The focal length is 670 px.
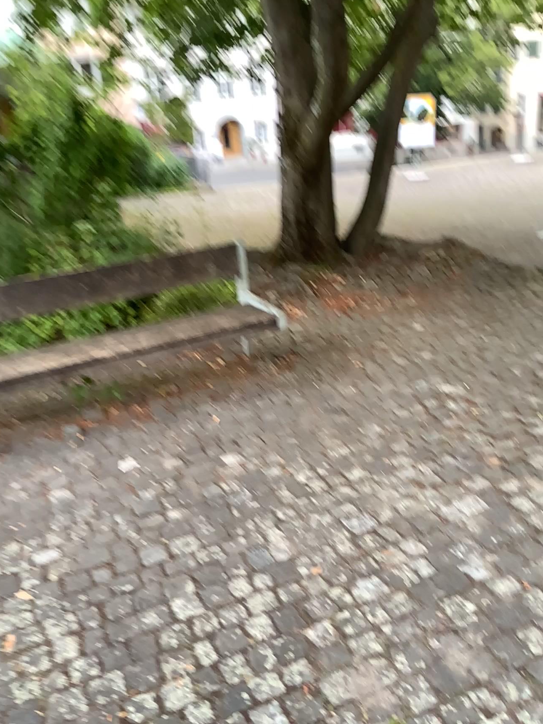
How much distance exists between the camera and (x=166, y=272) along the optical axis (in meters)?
3.99

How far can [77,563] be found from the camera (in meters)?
2.39

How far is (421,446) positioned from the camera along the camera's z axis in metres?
3.00

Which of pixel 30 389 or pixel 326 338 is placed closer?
pixel 30 389

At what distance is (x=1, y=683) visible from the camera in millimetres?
1894

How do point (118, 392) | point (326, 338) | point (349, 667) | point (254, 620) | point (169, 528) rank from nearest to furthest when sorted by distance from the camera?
point (349, 667) < point (254, 620) < point (169, 528) < point (118, 392) < point (326, 338)

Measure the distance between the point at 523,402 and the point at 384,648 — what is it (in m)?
1.84

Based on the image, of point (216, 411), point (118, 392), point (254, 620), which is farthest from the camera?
point (118, 392)

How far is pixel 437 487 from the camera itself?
2.67 metres

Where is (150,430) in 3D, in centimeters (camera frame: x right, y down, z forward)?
(-61, 35, 339)

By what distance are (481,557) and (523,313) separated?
9.47ft

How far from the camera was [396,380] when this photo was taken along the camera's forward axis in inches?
149

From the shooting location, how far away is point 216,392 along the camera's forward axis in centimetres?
381

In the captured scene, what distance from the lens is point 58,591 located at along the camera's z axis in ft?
7.38

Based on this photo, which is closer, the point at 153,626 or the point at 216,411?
the point at 153,626

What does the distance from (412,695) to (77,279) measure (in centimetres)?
287

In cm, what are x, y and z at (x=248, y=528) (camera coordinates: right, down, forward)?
(-9, 62, 251)

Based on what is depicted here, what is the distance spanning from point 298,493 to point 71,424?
143 centimetres

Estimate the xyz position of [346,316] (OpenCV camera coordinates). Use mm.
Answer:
(551, -334, 4977)

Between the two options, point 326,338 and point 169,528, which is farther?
point 326,338

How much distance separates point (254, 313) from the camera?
3923 mm

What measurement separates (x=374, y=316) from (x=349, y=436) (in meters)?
1.95

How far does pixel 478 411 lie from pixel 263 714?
78.7 inches
